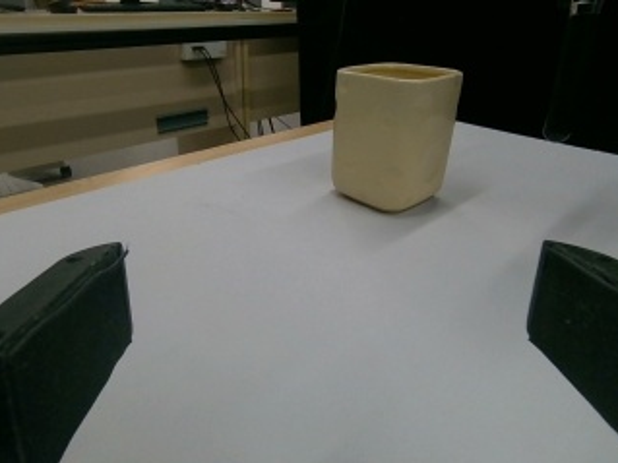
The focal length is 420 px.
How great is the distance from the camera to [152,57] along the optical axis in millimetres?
1331

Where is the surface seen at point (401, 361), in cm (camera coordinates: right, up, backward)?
(4.6, -6.4, -21.1)

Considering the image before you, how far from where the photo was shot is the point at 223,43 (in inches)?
57.28

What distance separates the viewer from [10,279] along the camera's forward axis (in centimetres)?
25.5

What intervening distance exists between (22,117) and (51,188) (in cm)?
95.6

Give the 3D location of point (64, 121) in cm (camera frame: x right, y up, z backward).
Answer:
(-75.0, 34.0, -123.5)

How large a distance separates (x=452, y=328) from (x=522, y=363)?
0.04 m

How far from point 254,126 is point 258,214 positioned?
1.44m

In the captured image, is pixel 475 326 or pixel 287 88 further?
pixel 287 88

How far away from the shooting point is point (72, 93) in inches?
48.00

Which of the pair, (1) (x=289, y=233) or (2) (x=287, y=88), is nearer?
(1) (x=289, y=233)

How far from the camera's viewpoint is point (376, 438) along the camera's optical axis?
0.17m

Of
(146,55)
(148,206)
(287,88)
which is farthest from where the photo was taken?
(287,88)

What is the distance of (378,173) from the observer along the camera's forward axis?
340 millimetres

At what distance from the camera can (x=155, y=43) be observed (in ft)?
3.68

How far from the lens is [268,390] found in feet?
0.62

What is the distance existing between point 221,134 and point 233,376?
61.41 inches
